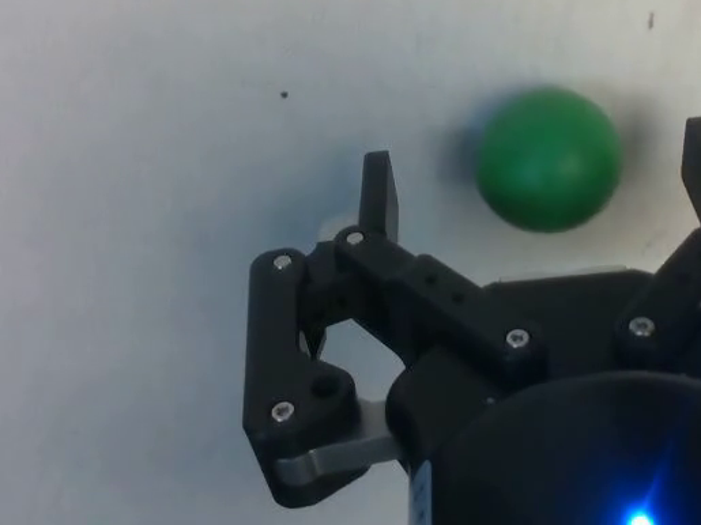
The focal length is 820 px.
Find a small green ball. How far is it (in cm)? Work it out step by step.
Pixel: (547, 158)
Endpoints: (488, 205), (603, 111)
Size in pixels = sqrt((603 - 488)^2 + (205 - 111)^2) = 149 px
Real size ≈ 4.3 cm
Distance from the camera = focal length * real size / size in pixels = 820 * 4.3 / 149 = 23.7 cm
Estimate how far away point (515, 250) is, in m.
0.302
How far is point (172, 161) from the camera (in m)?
0.279
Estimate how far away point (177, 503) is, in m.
0.403
